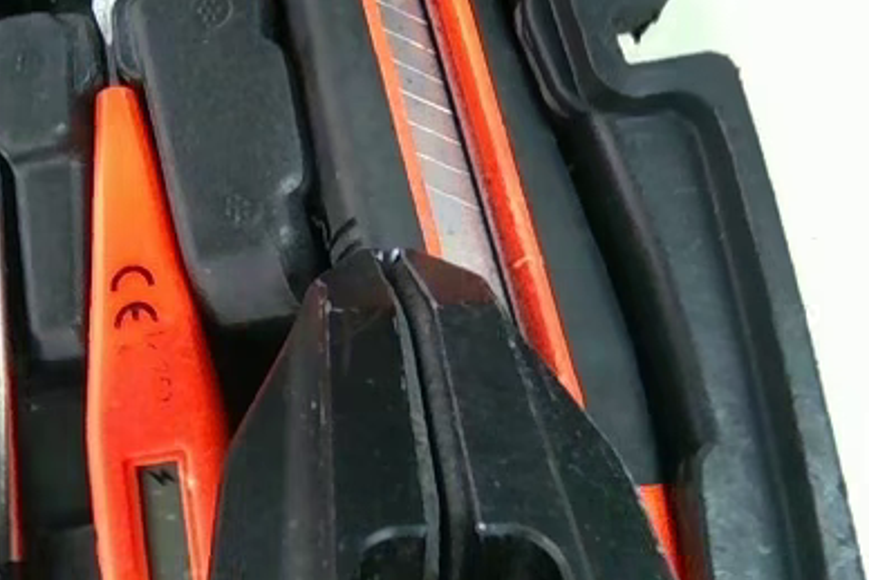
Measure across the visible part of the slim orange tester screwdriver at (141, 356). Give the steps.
True size ≈ 1.5 cm
Edge pixels: (90, 356), (207, 356)
Apparent size = 207 − 90 = 117 px
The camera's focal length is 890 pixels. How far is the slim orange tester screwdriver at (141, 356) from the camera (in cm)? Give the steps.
Distance = focal length × true size / apparent size = 890 × 1.5 / 117 = 11.4 cm
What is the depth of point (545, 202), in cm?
11.3
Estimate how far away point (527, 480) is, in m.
0.063
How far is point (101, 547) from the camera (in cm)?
10.4
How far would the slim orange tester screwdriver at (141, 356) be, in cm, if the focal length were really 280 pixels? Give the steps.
Distance = focal length × true size / apparent size = 280 × 1.5 / 117 = 3.6 cm
